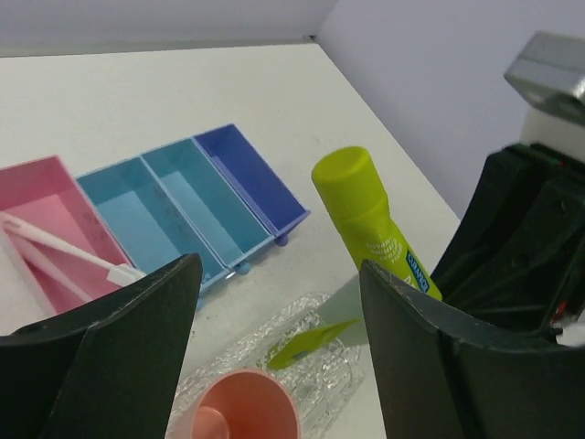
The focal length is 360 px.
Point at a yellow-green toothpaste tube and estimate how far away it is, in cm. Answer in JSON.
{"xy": [345, 178], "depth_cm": 15.2}
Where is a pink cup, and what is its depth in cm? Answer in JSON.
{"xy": [247, 404], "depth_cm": 32.3}
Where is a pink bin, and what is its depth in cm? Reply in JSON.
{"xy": [39, 192], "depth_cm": 38.3}
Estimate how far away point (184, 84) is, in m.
0.589
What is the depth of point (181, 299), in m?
0.126
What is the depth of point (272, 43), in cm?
80.5
